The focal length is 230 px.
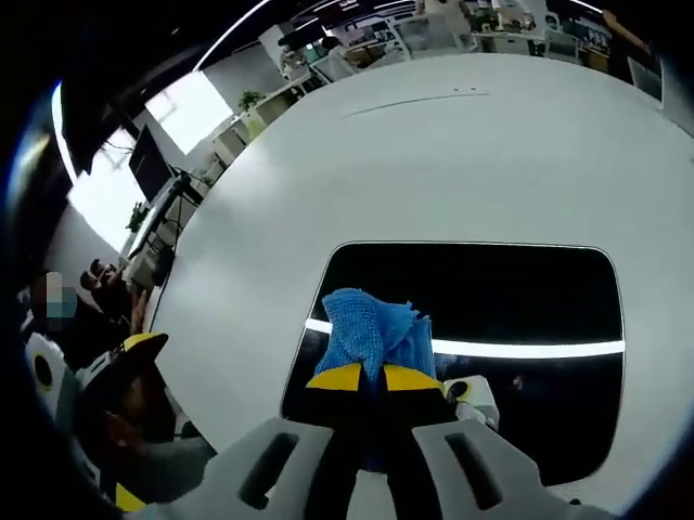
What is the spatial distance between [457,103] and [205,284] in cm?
49.3

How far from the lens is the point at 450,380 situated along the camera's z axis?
10.8 centimetres

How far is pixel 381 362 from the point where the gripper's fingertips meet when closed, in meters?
0.026

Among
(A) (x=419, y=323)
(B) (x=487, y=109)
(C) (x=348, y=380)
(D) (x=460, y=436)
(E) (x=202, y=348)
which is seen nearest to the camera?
(D) (x=460, y=436)

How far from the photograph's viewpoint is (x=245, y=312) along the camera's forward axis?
0.212 metres

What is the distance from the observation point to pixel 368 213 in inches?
8.42

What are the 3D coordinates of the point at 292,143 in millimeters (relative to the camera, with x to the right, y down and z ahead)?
(-150, -272, 449)

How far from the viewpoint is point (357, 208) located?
225 millimetres

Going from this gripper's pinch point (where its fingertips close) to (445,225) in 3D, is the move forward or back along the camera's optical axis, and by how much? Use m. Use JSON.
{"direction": "forward", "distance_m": 0.043}

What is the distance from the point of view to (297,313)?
7.25 inches

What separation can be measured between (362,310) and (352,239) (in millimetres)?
97

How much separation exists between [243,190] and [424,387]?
0.476 meters

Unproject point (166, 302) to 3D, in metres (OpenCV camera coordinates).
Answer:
(-0.391, 0.080, 0.336)

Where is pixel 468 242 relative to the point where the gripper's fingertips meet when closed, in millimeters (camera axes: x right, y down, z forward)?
(68, -71, 24)

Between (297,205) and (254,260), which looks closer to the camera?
(254,260)

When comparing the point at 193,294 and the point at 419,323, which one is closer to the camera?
the point at 419,323

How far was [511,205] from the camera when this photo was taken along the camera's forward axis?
0.154 m

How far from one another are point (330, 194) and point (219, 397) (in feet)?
0.844

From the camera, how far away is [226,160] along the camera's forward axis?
369.9cm

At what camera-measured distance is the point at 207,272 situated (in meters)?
0.298

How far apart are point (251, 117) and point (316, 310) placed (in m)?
4.062

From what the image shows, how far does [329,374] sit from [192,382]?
0.764 feet

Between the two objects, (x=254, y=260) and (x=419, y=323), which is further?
(x=254, y=260)

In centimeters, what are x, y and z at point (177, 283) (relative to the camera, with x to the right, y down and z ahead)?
(-36.1, 3.9, 34.7)

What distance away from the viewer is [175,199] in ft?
1.915

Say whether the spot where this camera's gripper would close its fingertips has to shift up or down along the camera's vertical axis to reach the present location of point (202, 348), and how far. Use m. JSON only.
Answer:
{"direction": "down", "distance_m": 0.047}

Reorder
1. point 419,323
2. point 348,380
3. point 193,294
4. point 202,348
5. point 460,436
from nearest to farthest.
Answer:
point 460,436, point 348,380, point 419,323, point 202,348, point 193,294
